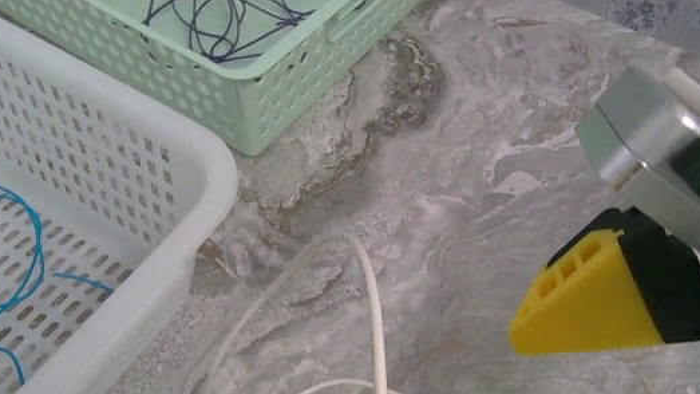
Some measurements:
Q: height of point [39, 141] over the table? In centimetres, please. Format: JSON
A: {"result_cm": 5.0}
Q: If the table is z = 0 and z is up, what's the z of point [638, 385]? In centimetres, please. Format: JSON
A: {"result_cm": 0.0}
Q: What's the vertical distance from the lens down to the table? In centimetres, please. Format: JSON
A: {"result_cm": 28.8}
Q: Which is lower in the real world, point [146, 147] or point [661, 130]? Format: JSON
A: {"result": "point [146, 147]"}
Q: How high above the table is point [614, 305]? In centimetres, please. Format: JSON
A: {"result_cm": 10.3}
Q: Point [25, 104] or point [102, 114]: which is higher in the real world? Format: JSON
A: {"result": "point [102, 114]"}
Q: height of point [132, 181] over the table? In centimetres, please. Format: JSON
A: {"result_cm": 5.9}
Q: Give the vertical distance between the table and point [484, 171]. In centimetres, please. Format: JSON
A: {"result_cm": 0.0}
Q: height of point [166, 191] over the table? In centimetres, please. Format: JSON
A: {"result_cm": 6.7}
